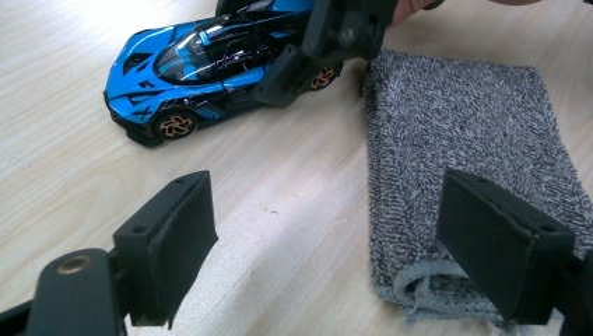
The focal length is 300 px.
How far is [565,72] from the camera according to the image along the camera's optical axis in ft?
0.700

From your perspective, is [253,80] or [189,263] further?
[253,80]

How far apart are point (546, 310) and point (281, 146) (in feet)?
0.442

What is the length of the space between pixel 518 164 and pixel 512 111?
38 mm

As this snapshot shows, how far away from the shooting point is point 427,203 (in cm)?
14.1

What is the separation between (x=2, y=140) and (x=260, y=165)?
147 mm

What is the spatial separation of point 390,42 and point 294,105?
0.092 meters

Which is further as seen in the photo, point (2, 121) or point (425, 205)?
point (2, 121)

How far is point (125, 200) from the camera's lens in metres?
0.157

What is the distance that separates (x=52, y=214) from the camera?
0.497ft

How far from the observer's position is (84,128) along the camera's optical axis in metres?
0.176

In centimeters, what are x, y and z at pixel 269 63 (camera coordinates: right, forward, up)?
(-1.6, 17.2, 5.9)

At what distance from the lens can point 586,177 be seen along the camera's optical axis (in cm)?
17.5

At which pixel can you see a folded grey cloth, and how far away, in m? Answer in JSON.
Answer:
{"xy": [462, 140], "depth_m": 0.157}

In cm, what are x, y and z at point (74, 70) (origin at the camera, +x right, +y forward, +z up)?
(-14.5, 19.6, 6.4)

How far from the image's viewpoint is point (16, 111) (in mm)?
179

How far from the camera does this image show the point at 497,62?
21.5cm
